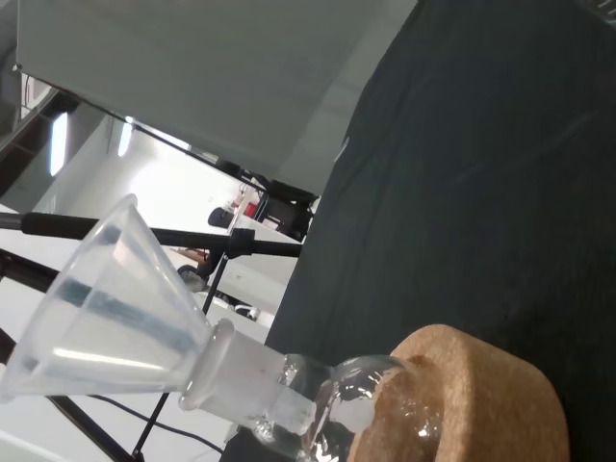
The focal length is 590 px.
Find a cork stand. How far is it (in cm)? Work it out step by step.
Location: (461, 403)
Edge pixels: (374, 393), (555, 393)
Apparent size = 555 - 374 = 181 px
Actual size ≈ 4.9 cm
Distance from the camera = focal length × actual size / apparent size = 590 × 4.9 / 181 = 16.0 cm
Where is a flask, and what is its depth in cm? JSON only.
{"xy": [337, 399], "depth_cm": 16.8}
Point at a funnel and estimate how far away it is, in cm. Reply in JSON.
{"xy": [111, 313], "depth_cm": 14.3}
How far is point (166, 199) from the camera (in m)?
5.13
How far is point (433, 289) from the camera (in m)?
0.28
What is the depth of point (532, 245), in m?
0.21
